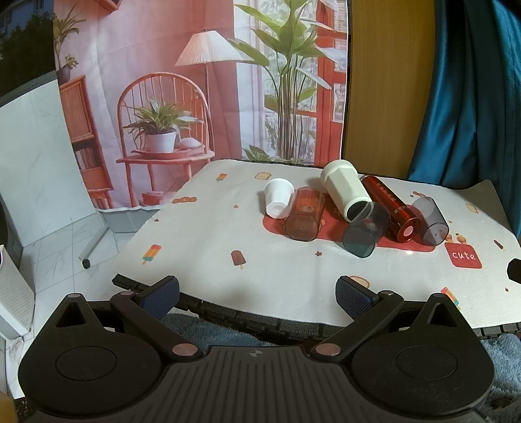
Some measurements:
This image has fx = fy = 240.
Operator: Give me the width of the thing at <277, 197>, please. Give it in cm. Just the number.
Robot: 6.0
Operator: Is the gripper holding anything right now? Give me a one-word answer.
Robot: Nothing.
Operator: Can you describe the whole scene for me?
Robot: A white table with a scattered pattern of small colourful motifs stands in front of a pink backdrop showing a red chair, a lamp and leafy plants. A handful of cylindrical and cup-like objects in white, brown, red, green and dark grey are grouped toward the back of the table. Two black gripper fingers fill the bottom of the view, and a blue curtain hangs on the right.
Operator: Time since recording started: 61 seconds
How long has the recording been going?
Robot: It has been going for 61 seconds.
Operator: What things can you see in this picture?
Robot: I can see a patterned white table, several cup-like and cylindrical objects, a blue curtain, a backdrop with a red chair, lamp and plants, and two black gripper fingers.
